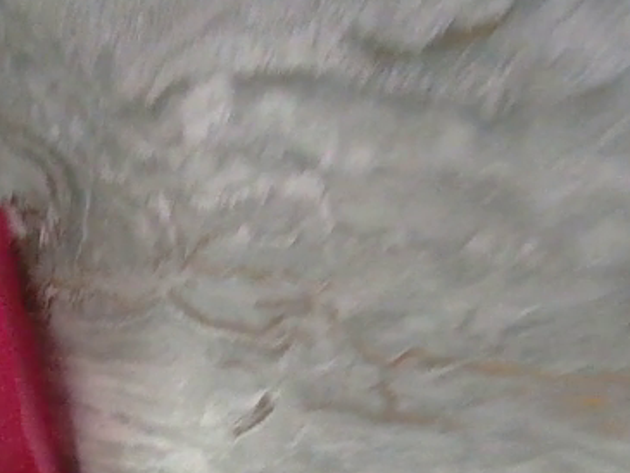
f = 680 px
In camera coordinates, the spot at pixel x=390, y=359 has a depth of 17 centimeters.
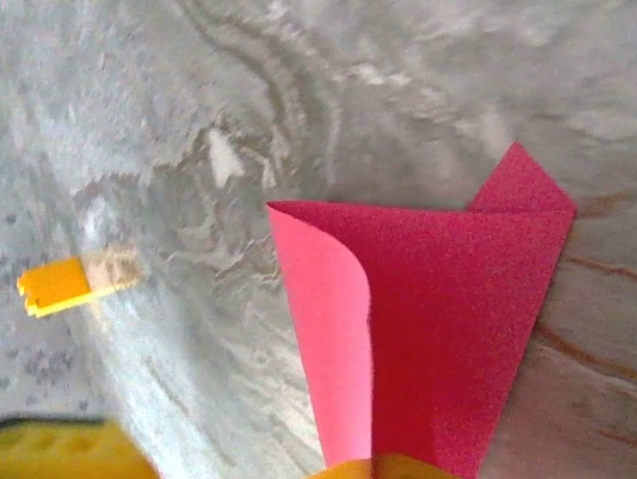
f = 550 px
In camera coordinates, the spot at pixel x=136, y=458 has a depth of 16 centimeters.
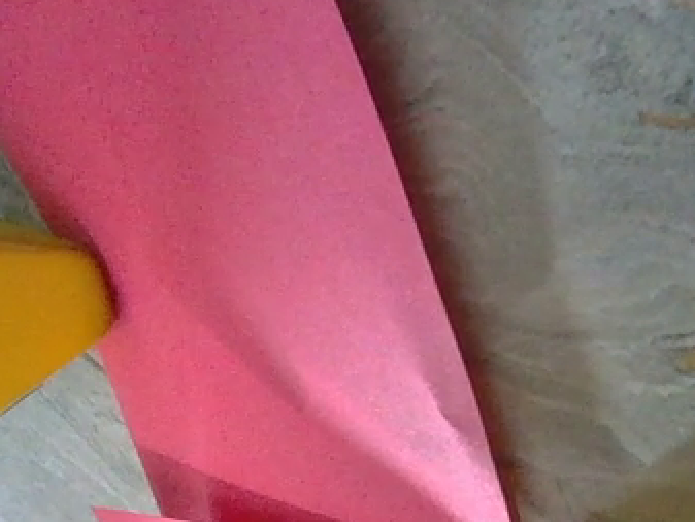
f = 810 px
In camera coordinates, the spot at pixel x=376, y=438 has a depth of 10 centimeters.
